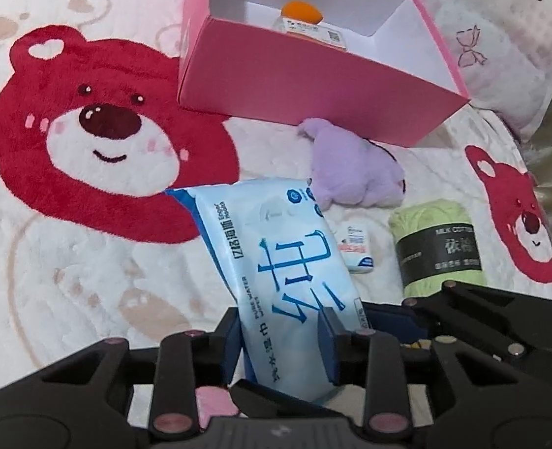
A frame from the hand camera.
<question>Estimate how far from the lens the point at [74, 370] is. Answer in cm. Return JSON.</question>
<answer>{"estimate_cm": 7.8}</answer>
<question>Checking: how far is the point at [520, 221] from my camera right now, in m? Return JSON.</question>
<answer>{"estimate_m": 0.467}</answer>
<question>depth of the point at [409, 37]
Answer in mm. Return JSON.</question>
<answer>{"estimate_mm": 422}</answer>
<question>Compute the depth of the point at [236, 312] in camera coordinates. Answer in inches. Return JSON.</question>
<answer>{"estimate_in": 5.5}</answer>
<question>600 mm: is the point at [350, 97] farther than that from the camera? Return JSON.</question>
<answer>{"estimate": false}</answer>
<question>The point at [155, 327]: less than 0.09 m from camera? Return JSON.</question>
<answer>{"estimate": false}</answer>
